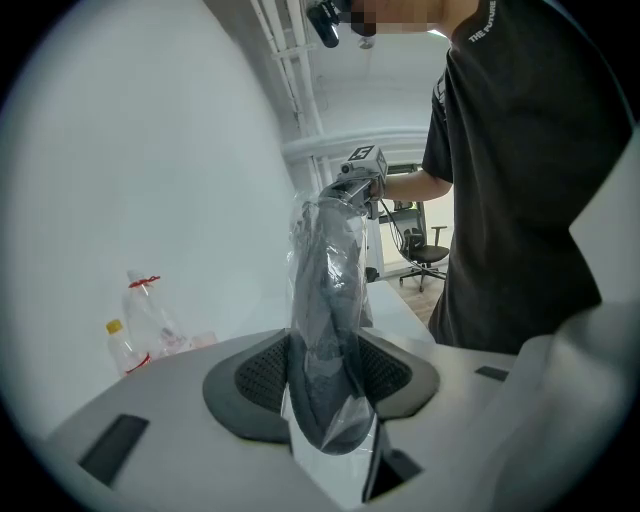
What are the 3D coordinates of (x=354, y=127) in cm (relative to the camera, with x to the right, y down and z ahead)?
(46.8, -179.2, 170.8)

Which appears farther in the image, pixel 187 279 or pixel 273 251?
pixel 273 251

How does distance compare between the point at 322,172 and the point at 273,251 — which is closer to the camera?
the point at 273,251

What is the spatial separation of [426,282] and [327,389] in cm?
246.3

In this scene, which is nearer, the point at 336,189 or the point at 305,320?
the point at 305,320

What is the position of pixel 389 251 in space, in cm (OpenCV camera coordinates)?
(128.0, -7.5, 267.5)

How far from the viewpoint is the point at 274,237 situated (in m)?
1.06

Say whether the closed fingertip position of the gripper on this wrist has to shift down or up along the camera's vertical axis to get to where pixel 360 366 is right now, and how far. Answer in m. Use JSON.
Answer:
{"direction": "down", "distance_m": 0.024}

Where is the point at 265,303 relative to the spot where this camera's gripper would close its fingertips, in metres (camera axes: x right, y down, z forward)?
(-0.268, 0.172, 0.557)

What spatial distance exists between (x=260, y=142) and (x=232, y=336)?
1306mm

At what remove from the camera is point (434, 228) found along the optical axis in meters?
1.84

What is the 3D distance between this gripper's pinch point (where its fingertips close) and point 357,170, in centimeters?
30.3

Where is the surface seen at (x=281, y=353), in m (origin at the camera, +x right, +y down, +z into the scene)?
(-0.026, 0.066, 0.089)

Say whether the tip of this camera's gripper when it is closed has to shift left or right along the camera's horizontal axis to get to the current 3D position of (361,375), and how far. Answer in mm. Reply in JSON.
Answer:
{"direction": "right", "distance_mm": 20}

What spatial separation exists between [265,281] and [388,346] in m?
0.80

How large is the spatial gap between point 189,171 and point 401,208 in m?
2.74

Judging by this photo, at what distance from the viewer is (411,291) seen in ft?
6.17

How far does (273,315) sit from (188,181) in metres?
0.55

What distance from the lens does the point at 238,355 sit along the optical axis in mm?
64

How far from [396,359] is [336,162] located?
2.43 m

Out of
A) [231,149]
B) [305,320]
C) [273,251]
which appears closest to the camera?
[305,320]

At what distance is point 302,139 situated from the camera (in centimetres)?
167.3

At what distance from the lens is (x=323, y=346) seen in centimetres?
9.2

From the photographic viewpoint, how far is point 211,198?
1.471 ft

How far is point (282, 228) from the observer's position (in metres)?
1.29

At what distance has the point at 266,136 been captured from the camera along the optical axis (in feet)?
3.77

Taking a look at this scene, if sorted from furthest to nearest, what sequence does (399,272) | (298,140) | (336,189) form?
1. (399,272)
2. (298,140)
3. (336,189)
